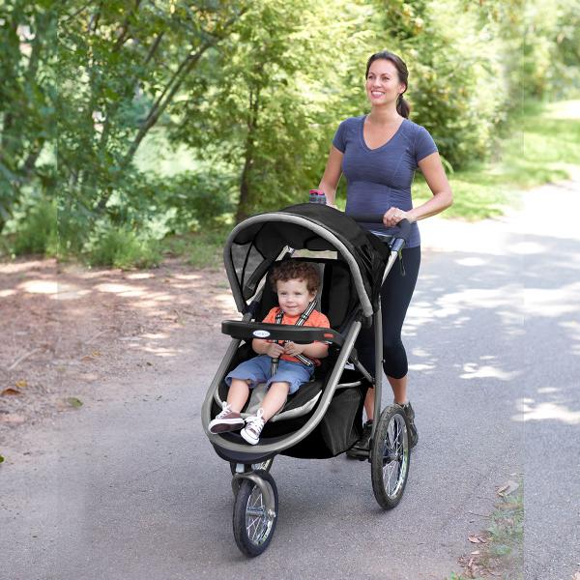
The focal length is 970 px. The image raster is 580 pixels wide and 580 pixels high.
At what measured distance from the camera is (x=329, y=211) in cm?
455

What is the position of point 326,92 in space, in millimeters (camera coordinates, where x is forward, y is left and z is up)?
(12070, -453, 2471)

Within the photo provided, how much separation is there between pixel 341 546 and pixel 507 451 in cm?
156

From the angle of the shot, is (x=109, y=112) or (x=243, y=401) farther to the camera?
(x=109, y=112)

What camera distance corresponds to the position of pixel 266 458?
160 inches

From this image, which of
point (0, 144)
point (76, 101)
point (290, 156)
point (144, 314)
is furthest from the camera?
point (290, 156)

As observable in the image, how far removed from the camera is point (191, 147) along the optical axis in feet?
39.7

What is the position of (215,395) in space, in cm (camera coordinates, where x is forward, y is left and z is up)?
(438, 34, -48)

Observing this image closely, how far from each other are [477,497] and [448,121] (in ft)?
47.6

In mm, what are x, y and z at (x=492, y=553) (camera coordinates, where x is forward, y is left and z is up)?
(4180, -876, -1140)

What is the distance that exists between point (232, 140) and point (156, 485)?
7.48 m

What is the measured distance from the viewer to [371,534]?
14.4 ft

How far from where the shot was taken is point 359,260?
14.3 feet

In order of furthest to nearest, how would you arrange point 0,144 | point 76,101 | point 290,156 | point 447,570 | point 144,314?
1. point 290,156
2. point 76,101
3. point 144,314
4. point 447,570
5. point 0,144

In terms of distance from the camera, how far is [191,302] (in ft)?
29.1

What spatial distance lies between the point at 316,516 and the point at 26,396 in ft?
8.46

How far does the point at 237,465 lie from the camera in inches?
164

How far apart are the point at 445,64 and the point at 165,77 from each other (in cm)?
753

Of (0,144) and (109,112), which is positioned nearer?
(0,144)

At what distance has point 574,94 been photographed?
108 feet

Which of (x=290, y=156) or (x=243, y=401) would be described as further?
(x=290, y=156)

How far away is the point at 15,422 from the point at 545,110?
26.7 metres

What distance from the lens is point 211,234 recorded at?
1221 cm
